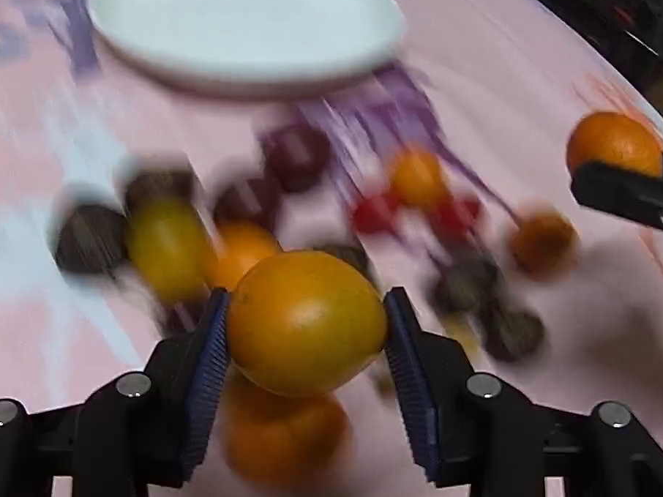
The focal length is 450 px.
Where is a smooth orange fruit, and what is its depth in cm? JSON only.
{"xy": [306, 323], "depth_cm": 9.5}
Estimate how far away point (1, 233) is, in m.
0.196
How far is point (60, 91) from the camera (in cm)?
27.2
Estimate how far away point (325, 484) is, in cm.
15.3
